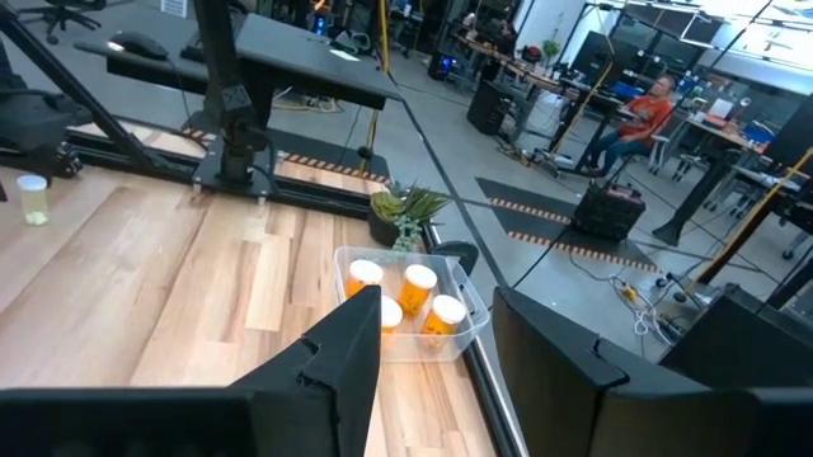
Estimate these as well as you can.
Prompt: Say whether the round white cap @ x=365, y=271 is left of the gripper.
Response: yes

Prompt: the depth at the round white cap @ x=365, y=271 in millimeters? Use a full sentence.
Response: The picture puts the round white cap @ x=365, y=271 at a depth of 549 mm.

